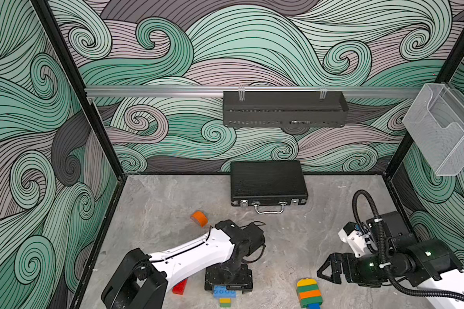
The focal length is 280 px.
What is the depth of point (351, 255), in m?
0.636
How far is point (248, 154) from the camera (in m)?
1.211
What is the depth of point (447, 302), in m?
0.446
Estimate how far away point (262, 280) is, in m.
0.925
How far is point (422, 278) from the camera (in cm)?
47.5
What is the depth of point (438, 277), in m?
0.459
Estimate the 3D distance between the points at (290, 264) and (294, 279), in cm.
5.4
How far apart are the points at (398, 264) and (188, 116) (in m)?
0.861
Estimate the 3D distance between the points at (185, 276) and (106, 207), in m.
0.808
